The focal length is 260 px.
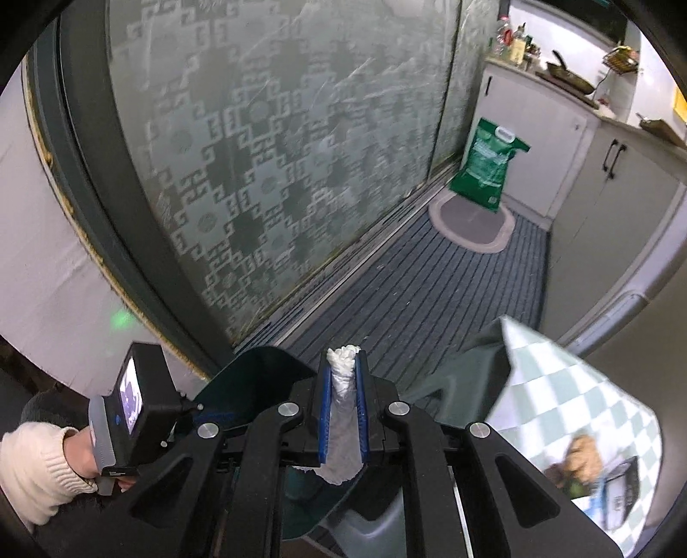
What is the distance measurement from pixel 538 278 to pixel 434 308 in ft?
1.767

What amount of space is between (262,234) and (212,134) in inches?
7.60

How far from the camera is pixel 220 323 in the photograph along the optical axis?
1.411ft

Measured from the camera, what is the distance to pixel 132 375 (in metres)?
0.147

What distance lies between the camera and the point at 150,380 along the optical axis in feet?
0.490

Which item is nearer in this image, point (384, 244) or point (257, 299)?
point (257, 299)

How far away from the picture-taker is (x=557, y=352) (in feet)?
0.554

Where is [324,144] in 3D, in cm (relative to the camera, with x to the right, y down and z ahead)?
(-3.2, -24.6, 39.9)

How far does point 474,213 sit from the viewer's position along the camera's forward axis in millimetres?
1068

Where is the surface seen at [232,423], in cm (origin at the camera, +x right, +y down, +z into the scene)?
(-19.5, 23.7, 39.3)

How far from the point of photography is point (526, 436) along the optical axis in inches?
5.05

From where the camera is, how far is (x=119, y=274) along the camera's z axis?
20.3 cm

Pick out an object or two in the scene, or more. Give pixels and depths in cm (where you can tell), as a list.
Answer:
- checked cloth (571,408)
- crumpled white tissue wad (341,404): 10.9 cm

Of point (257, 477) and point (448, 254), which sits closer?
point (257, 477)

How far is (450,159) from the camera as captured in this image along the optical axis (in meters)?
1.159

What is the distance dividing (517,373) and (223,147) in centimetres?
36.3

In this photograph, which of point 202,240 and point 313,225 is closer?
point 202,240

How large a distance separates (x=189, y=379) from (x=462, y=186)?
129.3cm
